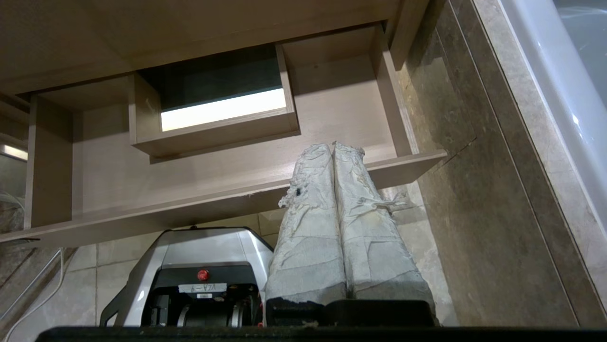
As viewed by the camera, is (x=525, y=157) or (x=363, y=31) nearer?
(x=525, y=157)

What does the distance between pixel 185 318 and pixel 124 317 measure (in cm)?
14.4

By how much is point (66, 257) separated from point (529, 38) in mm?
1387

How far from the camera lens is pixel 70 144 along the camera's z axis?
2.798 feet

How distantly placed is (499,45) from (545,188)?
249 millimetres

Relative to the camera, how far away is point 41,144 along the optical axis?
2.496 feet

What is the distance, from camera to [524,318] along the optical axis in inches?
22.77

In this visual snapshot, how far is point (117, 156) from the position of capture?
2.777ft

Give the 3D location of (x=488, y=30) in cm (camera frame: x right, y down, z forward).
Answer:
(32.0, -24.3, 52.5)

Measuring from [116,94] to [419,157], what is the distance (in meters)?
0.805

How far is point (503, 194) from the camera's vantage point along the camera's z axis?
22.22 inches

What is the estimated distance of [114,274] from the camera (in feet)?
3.286

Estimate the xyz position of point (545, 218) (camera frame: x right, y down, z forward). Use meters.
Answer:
(0.385, 0.078, 0.480)

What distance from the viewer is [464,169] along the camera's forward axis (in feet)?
2.261

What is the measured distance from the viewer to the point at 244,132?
0.776 meters

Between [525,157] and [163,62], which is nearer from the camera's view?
[525,157]

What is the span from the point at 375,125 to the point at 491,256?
16.14 inches

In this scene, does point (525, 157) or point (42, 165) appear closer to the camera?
point (525, 157)

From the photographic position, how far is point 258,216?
101.9 cm

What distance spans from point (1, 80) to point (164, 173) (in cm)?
38.8

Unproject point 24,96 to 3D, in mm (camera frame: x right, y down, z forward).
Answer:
(-710, -184, 763)
